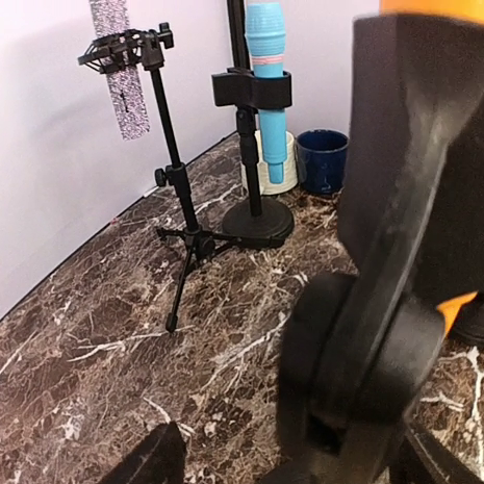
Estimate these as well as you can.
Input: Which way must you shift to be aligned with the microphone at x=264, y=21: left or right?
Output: left
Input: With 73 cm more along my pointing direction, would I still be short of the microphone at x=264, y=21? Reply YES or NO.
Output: NO
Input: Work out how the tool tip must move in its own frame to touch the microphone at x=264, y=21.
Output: left: 1.9 cm; up: 17.7 cm; forward: 32.9 cm
